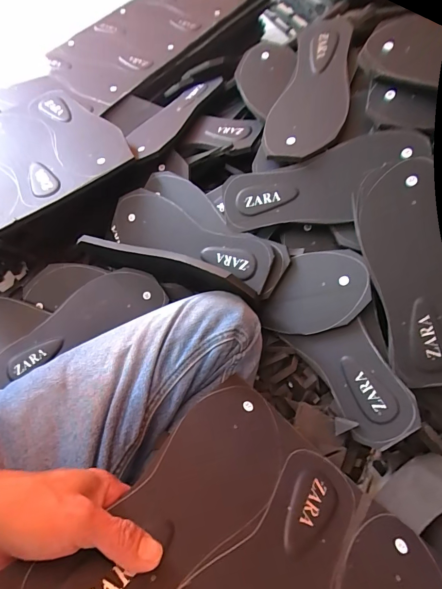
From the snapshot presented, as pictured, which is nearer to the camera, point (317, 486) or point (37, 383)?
point (317, 486)

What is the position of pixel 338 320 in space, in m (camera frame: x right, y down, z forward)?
(0.141, 0.032, 0.413)

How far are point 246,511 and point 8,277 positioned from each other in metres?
0.537

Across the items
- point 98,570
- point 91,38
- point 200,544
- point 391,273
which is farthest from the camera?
point 91,38

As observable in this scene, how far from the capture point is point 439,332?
369mm

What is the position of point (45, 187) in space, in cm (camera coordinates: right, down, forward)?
(-24.2, -14.8, 47.8)

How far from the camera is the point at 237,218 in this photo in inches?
18.11

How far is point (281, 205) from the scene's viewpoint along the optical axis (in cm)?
44.3

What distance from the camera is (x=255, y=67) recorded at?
1.720ft

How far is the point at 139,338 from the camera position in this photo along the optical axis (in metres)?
0.375

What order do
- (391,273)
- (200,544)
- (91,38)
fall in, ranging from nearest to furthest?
1. (200,544)
2. (391,273)
3. (91,38)

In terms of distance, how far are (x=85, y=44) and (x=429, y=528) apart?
95.5 cm

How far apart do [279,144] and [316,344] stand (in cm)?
26.0

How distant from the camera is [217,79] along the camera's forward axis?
59.0 cm

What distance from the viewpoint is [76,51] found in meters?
0.700

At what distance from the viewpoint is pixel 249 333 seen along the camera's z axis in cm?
38.6

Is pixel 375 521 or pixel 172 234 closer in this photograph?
pixel 375 521

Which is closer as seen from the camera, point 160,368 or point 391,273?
point 160,368

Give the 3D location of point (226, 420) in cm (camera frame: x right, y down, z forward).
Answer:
(0.5, 12.1, 33.1)

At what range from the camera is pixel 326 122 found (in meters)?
0.439

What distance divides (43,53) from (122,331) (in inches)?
26.46

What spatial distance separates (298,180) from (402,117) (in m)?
0.141

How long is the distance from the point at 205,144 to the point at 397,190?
0.287 meters
